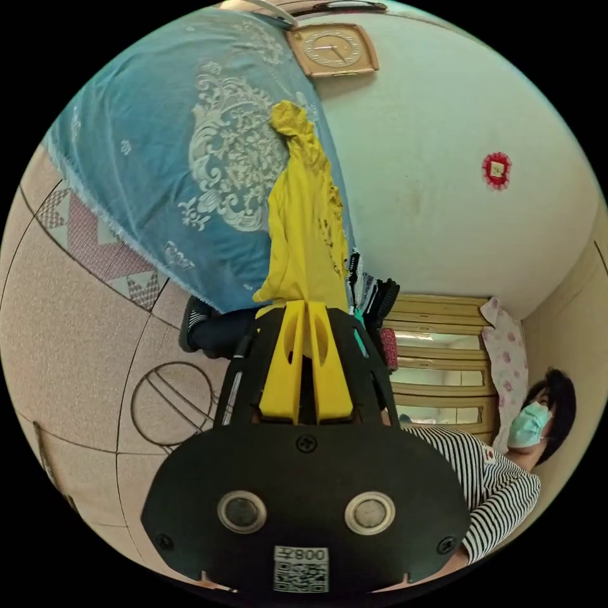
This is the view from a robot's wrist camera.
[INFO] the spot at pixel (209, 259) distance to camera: 15 inches.
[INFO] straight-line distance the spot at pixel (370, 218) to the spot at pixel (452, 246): 39 inches.
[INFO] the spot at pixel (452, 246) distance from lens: 57 inches.
